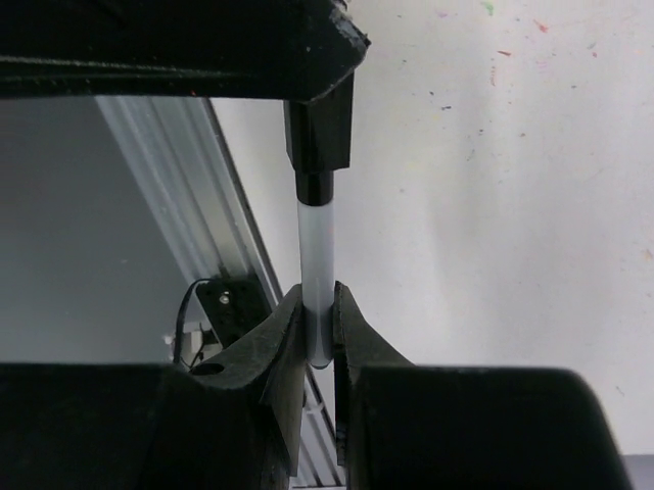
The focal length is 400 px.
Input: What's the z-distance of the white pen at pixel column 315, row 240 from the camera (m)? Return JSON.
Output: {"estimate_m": 0.100}
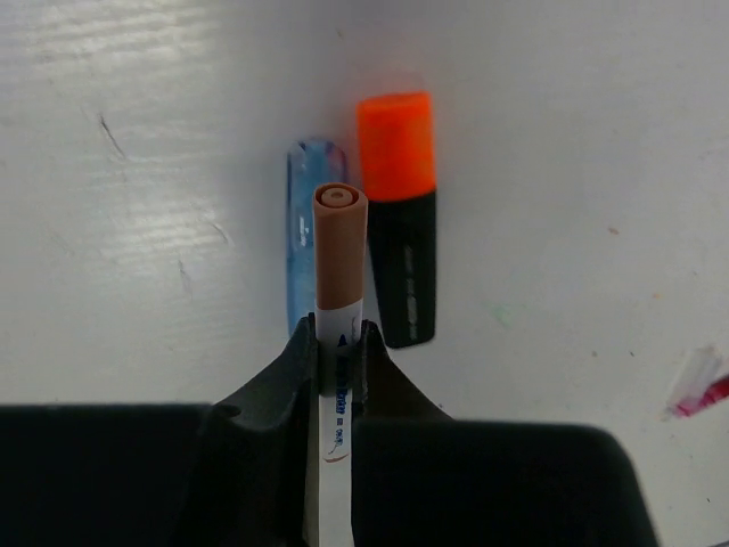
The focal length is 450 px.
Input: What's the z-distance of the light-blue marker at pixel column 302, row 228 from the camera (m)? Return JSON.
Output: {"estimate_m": 0.159}
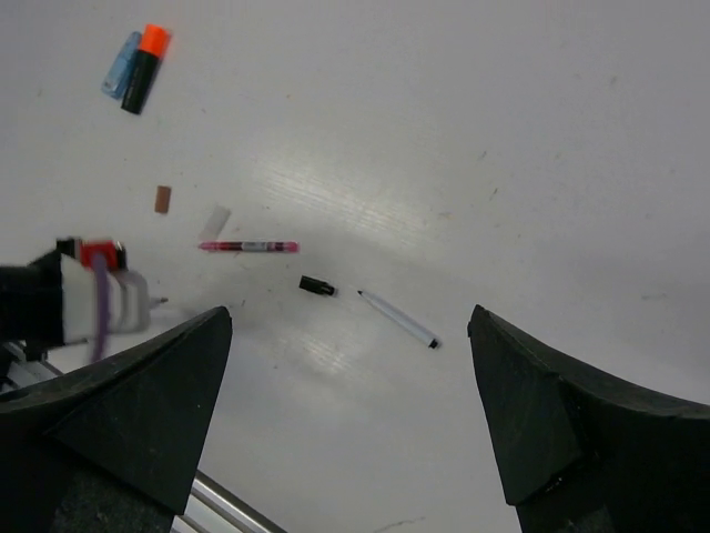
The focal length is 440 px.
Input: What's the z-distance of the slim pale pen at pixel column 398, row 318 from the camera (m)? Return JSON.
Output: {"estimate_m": 0.400}
